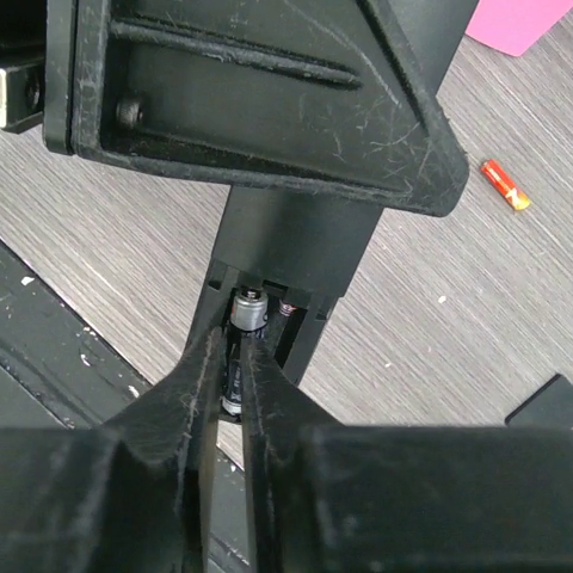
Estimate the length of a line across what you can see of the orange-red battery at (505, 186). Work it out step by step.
Actual size ≈ 4.4 cm
Opposite edges: (484, 162), (525, 208)
Size in the image = √((525 - 484)² + (208 - 162)²) = 62 px
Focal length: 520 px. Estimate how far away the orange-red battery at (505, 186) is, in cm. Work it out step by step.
Depth = focal length × actual size / size in the image = 520 × 4.4 / 62 = 36.9 cm
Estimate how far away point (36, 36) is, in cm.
9.3
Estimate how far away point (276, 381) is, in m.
0.10
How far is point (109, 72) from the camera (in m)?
0.09
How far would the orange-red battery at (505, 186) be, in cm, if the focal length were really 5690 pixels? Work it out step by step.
Depth = focal length × actual size / size in the image = 5690 × 4.4 / 62 = 403.8 cm
